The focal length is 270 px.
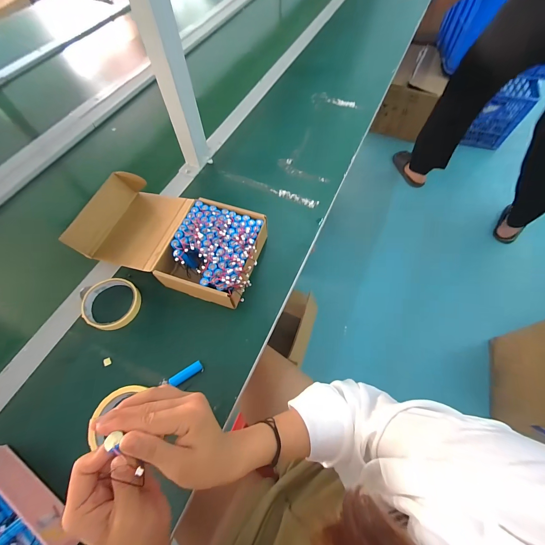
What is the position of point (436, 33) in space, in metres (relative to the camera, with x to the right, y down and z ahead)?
(1.100, -1.600, 1.794)

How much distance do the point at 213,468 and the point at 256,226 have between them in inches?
13.25

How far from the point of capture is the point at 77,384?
0.40m

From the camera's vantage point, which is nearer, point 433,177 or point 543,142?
point 543,142

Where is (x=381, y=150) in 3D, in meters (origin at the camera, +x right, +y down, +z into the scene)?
(0.722, -0.809, 1.773)

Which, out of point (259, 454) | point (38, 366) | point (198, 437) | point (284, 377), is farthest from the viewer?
point (284, 377)

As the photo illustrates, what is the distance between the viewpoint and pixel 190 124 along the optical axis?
0.52 metres

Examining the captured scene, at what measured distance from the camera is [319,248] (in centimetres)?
147.0

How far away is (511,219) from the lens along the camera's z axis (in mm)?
1339

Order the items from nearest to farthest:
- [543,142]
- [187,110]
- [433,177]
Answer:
[187,110], [543,142], [433,177]

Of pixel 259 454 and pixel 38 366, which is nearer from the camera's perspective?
pixel 259 454

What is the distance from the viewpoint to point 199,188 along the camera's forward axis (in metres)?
0.57

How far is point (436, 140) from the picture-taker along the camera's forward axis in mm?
1397

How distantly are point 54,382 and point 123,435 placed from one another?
0.28 meters

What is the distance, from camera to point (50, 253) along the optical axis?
0.78 m

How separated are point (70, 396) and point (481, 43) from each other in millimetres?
1567

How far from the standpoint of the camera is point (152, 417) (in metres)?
0.23

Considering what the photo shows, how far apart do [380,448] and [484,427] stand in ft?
0.37

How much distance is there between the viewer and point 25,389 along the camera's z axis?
39.2 centimetres

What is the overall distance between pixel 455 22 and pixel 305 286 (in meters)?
1.75

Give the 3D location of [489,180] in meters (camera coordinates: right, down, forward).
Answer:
(1.165, -0.495, 1.438)

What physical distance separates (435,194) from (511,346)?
0.96m

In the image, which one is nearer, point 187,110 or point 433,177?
point 187,110
